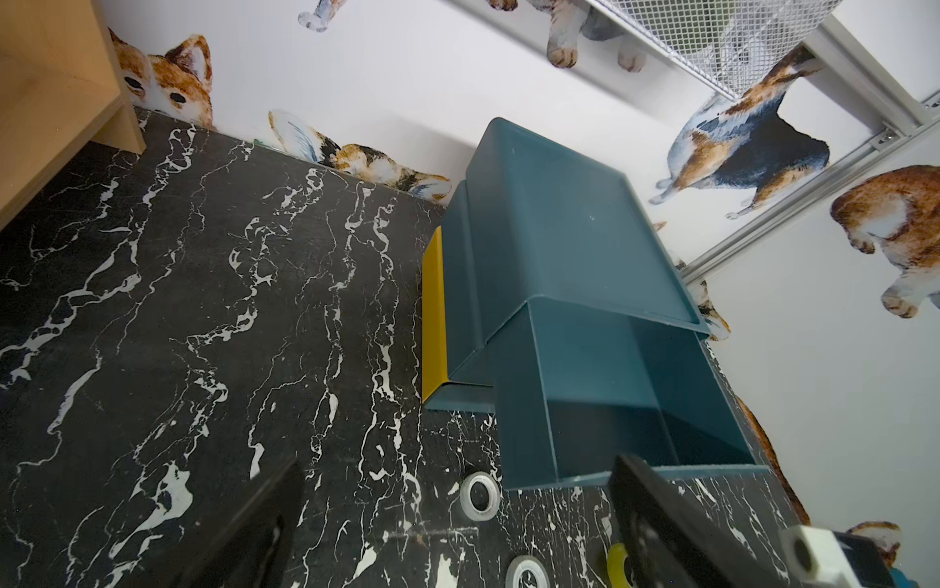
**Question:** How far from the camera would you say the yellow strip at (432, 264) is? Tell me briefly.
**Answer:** Looking through the camera, the yellow strip at (432, 264) is about 16.7 inches away.

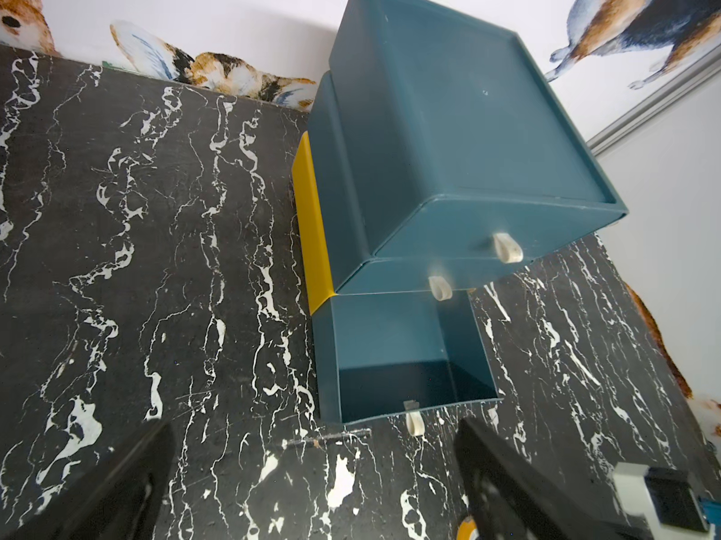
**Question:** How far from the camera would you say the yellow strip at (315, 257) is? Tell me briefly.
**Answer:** Looking through the camera, the yellow strip at (315, 257) is about 12.8 inches away.

